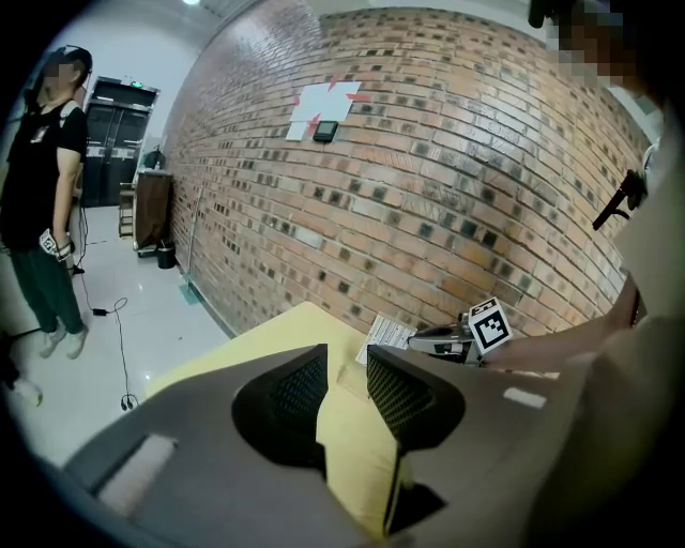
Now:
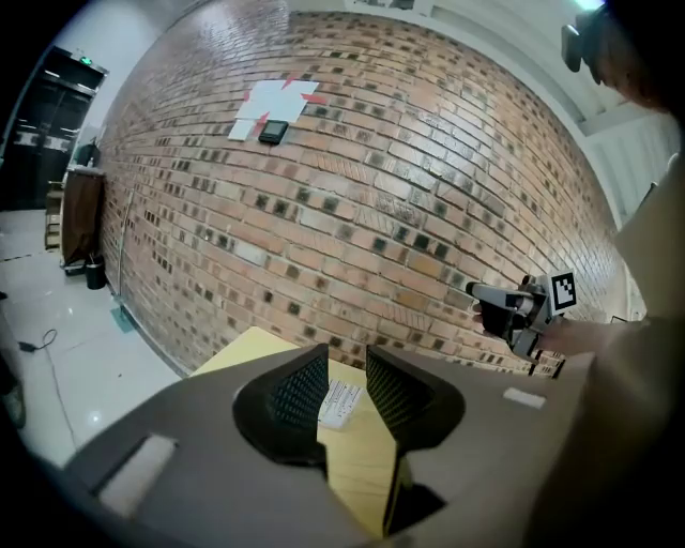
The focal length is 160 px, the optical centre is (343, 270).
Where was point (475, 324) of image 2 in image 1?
[522, 323]
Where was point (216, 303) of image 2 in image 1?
[277, 280]
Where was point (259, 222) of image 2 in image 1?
[317, 210]
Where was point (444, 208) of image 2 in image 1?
[492, 194]
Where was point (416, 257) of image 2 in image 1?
[463, 244]
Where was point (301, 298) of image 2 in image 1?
[350, 278]
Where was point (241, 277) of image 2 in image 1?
[300, 258]
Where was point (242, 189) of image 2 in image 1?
[302, 183]
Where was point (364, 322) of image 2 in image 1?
[407, 306]
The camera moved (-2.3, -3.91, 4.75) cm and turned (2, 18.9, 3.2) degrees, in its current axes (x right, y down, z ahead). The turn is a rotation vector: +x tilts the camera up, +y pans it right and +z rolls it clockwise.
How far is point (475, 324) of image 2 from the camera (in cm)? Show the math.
Match in image 1: (522, 323)
Lens distortion: too large to triangulate
Depth by eye ≈ 49.9 cm
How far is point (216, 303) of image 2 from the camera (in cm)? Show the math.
Match in image 1: (277, 280)
Lens distortion: too large to triangulate
Depth by eye ≈ 55.5 cm
